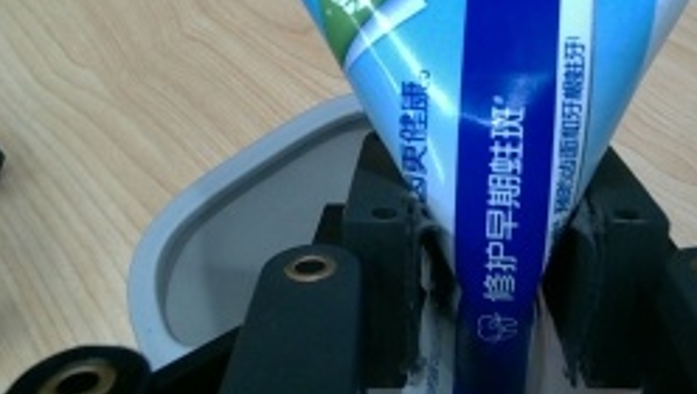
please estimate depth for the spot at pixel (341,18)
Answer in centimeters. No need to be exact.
8 cm.
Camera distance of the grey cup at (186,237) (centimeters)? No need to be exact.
14 cm.
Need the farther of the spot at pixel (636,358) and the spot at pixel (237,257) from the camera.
The spot at pixel (237,257).
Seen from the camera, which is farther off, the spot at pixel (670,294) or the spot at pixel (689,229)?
The spot at pixel (689,229).
